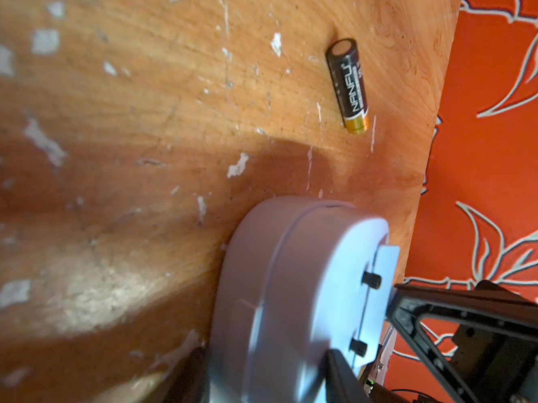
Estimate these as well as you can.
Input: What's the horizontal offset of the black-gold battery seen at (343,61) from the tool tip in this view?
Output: Right 1.3 in
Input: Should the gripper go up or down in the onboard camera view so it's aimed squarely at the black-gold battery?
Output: Up
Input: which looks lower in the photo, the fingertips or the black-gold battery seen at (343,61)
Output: The fingertips
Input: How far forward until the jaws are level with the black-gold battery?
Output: Approx. 3.1 in
